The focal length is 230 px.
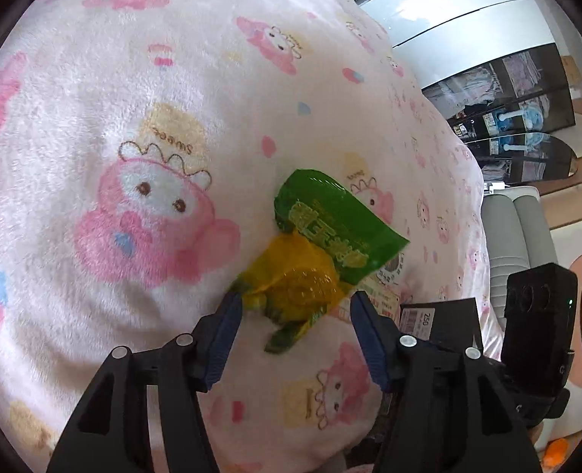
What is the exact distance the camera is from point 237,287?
125mm

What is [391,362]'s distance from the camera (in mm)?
68

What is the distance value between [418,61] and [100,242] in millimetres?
1907

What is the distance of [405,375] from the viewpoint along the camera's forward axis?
61mm

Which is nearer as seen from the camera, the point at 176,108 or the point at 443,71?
the point at 176,108

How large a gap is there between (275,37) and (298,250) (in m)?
0.23

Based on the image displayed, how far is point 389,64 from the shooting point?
48.5cm

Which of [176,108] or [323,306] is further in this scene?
[323,306]

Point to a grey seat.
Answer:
(512, 235)

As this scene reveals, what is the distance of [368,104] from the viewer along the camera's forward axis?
0.823ft

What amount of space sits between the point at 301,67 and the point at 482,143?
2126mm

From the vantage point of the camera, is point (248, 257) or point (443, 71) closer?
point (248, 257)

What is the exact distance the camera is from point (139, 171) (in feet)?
0.31

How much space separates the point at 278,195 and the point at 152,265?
94 mm

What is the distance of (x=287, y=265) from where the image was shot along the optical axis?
0.457 feet

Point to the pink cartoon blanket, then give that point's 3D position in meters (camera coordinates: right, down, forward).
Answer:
(144, 102), at (-0.083, -0.075, 0.096)

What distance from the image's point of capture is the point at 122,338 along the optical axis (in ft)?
0.26

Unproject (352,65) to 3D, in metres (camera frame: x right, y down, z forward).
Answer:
(0.083, -0.231, 0.246)

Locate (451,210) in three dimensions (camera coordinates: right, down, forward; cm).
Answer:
(48.8, -7.9, 58.5)
